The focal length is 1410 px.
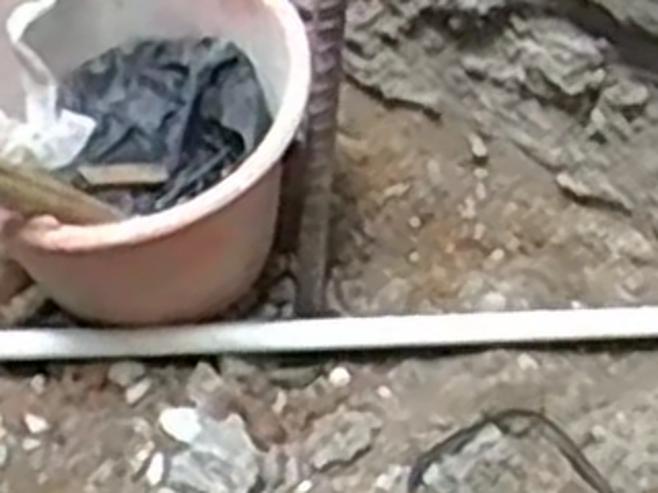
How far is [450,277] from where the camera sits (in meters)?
1.15

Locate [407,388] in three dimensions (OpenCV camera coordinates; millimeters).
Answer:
(62, 111, 1095)

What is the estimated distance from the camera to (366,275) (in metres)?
1.16

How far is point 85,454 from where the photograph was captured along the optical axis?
1083 millimetres

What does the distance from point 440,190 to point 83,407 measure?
34.8 centimetres

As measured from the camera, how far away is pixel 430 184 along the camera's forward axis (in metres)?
1.21

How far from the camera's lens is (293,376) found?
1119 millimetres

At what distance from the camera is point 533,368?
1056mm

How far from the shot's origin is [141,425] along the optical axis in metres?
1.09

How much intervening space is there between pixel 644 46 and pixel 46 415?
1.738ft

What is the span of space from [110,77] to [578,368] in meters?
0.43

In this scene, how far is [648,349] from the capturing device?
3.558ft

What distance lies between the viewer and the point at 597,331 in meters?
1.08

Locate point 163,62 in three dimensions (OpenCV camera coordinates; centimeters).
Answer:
(-12.8, -14.3, 111.0)

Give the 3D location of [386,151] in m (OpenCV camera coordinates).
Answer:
(0.051, -0.083, 1.233)
